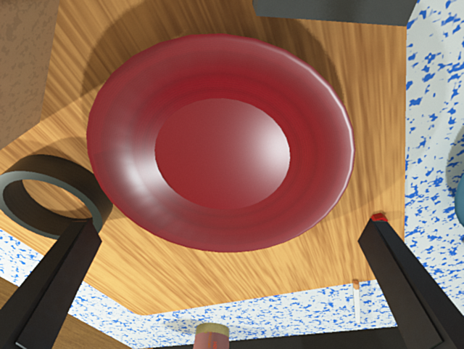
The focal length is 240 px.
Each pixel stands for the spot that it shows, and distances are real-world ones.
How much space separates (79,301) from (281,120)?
0.446 m

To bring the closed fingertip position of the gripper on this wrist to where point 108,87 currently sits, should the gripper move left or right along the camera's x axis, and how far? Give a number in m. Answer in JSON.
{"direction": "left", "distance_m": 0.074}

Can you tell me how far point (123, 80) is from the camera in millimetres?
144

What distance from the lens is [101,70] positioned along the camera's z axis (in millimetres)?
164

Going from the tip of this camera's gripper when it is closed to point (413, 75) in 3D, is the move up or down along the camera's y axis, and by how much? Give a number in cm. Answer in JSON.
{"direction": "up", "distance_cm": 8.8}

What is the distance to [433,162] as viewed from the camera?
20.2 cm

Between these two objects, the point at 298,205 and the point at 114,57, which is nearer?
the point at 114,57

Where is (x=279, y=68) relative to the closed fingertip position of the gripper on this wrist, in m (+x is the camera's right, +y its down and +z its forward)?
(0.028, -0.083, 0.043)

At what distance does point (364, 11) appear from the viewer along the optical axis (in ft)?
0.296

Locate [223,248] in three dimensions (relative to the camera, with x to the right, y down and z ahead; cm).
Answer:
(-0.9, 7.6, 24.8)

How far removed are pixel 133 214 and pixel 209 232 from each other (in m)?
0.075

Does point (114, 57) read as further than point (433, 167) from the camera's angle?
No

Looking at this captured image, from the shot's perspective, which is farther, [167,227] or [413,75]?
[167,227]

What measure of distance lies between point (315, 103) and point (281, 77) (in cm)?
2.8

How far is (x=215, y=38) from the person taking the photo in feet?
0.417

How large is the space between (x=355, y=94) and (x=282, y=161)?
70mm

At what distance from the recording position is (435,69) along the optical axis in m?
0.157

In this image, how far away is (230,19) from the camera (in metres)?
0.142

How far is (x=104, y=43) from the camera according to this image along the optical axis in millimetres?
153

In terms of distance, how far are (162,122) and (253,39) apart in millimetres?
89

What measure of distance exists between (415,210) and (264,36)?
0.222m

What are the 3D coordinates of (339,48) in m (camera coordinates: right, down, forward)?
(0.067, -0.078, 0.150)

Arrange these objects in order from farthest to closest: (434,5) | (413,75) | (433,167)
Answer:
(433,167)
(413,75)
(434,5)

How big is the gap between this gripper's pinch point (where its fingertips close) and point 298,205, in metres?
0.137

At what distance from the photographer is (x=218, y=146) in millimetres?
194

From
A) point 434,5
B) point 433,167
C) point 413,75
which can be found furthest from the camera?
point 433,167

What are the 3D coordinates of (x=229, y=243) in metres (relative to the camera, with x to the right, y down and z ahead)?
(-0.003, 0.070, 0.247)
